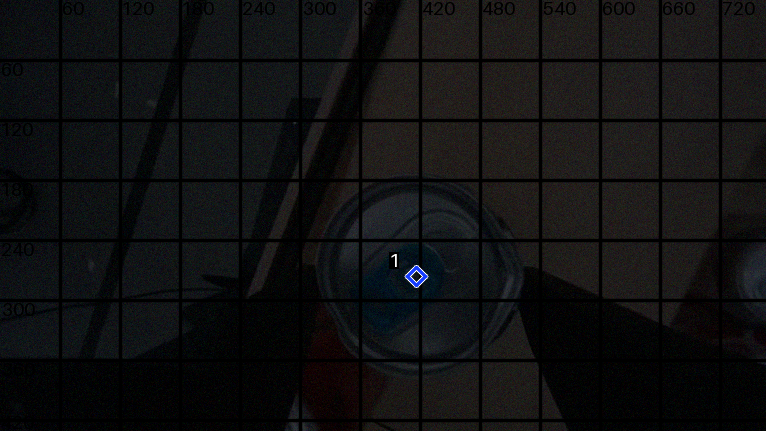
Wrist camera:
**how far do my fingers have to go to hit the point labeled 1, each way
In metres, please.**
left: 0.002, then up: 0.007, then back: 0.006

